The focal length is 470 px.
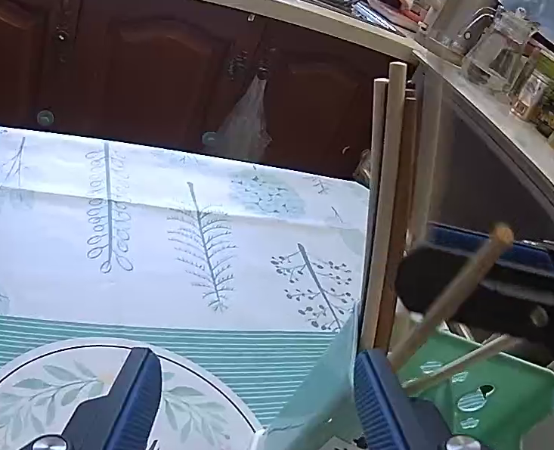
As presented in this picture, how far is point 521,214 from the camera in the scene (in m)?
0.766

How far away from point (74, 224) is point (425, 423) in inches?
13.76

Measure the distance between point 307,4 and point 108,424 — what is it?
3.420 feet

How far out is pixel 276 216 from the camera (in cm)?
48.9

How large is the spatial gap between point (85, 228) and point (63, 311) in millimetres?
89

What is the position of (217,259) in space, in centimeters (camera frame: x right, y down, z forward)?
(-5.2, 3.0, 40.8)

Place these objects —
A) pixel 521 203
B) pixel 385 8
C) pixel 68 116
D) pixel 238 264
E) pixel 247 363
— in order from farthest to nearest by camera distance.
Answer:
pixel 385 8
pixel 68 116
pixel 521 203
pixel 238 264
pixel 247 363

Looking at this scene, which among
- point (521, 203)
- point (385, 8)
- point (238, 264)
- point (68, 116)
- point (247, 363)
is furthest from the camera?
point (385, 8)

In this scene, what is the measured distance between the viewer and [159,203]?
432 mm

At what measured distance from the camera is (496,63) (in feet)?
3.479

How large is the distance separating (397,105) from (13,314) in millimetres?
278

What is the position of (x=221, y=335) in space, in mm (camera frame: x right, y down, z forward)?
(-42, 84, 348)

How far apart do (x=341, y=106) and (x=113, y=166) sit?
79.1 centimetres

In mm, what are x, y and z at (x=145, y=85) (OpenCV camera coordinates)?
(-277, -297, 934)

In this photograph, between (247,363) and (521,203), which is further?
(521,203)

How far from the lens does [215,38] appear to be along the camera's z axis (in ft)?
3.007

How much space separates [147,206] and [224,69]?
0.636 m

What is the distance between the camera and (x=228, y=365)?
12.92 inches

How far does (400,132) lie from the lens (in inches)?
6.43

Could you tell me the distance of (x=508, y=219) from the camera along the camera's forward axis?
2.603 feet

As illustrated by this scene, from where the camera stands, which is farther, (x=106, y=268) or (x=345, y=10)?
(x=345, y=10)

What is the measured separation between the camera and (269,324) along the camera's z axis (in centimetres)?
37.5
